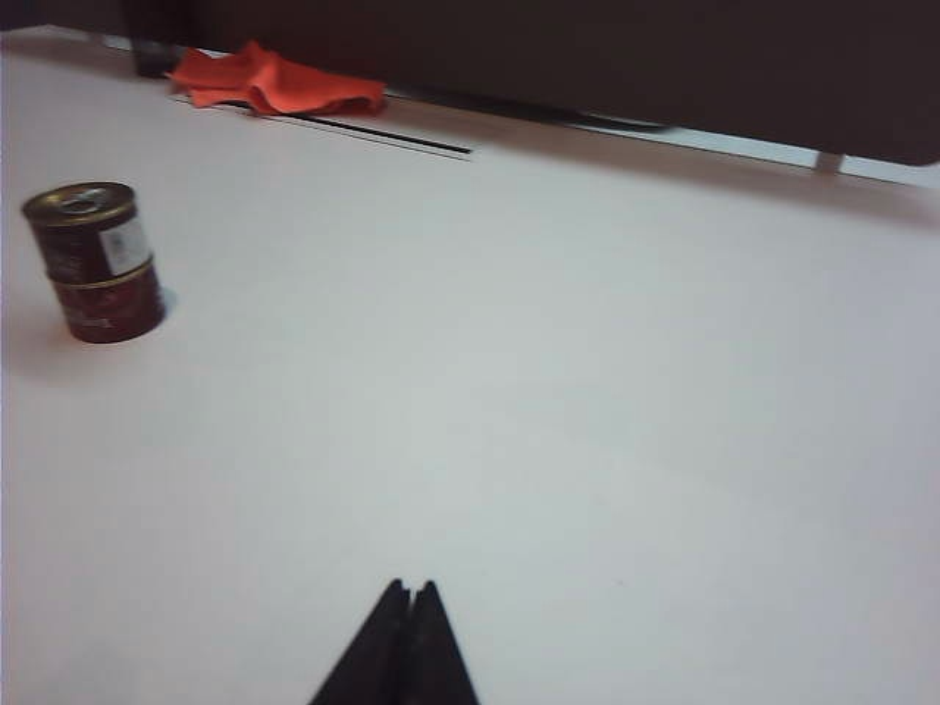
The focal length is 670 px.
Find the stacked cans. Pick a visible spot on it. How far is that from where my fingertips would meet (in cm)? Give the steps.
Where the fingertips would meet: pixel (416, 610), depth ≈ 9.6 cm
Stacked cans: pixel (96, 263), depth ≈ 34.9 cm
Forward = object depth - fingertip depth = 34.9 - 9.6 = 25.3 cm
Right of the fingertips ≈ -19.0 cm
Down from the fingertips ≈ -8.2 cm
Total distance = sqrt(forward^2 + right^2 + down^2) = sqrt(25.3^2 + (-19.0)^2 + (-8.2)^2) = 32.7 cm
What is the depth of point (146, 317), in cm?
38.2
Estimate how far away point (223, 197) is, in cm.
54.6
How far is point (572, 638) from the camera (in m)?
0.237
